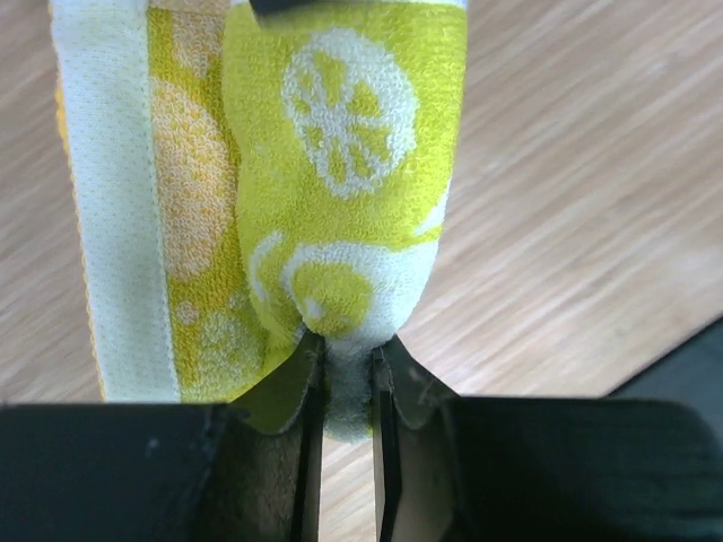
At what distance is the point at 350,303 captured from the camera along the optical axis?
10.5 centimetres

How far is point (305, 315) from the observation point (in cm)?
11.2

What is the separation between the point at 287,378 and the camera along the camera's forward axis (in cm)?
9.1

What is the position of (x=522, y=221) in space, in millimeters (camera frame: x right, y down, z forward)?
(61, -20, 168)

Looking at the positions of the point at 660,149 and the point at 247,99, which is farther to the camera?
the point at 660,149

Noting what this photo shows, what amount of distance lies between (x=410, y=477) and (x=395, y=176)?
60 millimetres

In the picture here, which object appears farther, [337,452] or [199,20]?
[337,452]

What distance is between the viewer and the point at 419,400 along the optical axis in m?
0.079

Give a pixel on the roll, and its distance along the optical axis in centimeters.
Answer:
[350,169], 9.5 centimeters

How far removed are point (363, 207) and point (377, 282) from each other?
0.018 metres

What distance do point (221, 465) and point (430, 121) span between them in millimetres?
78

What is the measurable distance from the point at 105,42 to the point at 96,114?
16mm

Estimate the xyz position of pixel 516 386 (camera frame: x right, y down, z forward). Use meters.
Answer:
(0.071, 0.052, 0.202)

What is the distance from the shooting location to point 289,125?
97 mm

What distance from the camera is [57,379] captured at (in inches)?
5.80

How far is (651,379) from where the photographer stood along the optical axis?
0.221 m

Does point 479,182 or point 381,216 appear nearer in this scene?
point 381,216

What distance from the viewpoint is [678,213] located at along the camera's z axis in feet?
0.607
